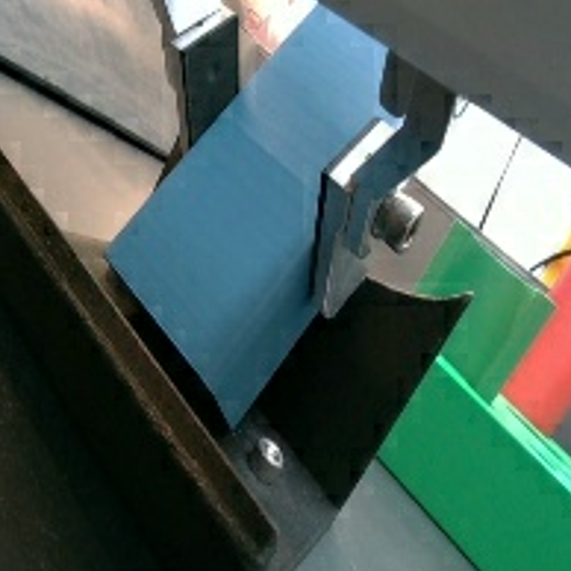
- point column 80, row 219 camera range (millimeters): 206
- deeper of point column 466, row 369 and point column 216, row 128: point column 466, row 369
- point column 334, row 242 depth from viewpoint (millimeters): 113
